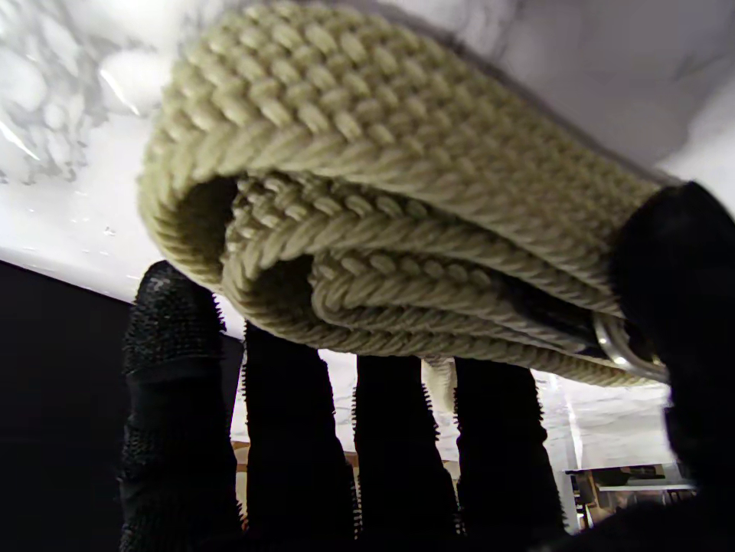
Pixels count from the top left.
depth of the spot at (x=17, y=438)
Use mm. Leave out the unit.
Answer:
139
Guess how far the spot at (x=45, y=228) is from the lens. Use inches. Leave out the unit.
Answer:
5.2
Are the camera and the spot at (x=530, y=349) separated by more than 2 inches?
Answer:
Yep.
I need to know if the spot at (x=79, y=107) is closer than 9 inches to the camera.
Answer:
Yep.
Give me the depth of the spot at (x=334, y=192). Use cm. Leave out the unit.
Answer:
6.8
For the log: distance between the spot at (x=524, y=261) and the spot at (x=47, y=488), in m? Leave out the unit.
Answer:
0.164
